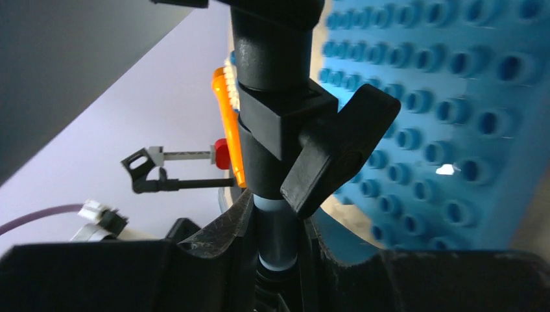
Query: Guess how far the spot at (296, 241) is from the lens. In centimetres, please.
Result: 12.1cm
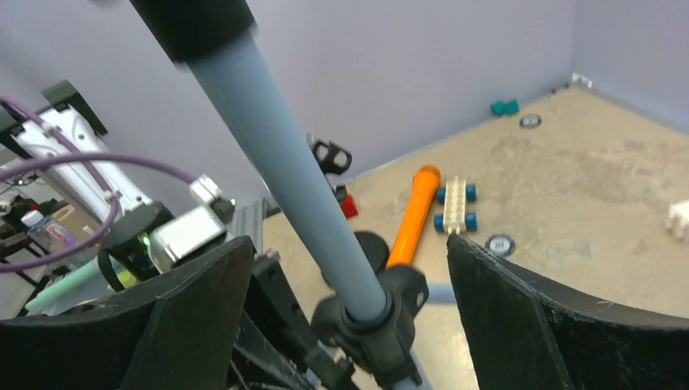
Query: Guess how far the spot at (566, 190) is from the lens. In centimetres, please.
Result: 52.5cm
